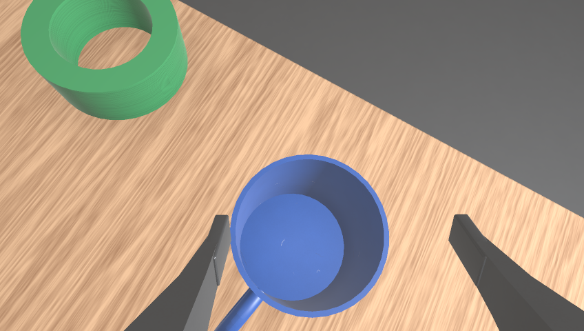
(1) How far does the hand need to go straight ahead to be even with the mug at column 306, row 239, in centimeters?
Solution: About 8.8 cm.
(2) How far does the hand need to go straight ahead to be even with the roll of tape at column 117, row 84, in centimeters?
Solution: About 11.8 cm.
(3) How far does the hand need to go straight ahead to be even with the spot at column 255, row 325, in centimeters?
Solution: About 4.3 cm.
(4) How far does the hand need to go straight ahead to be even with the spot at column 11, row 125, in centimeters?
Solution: About 13.1 cm.
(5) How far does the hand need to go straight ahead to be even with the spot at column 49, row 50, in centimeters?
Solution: About 13.0 cm.
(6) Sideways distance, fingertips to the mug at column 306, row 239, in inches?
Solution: 0.5 in to the left, more or less.
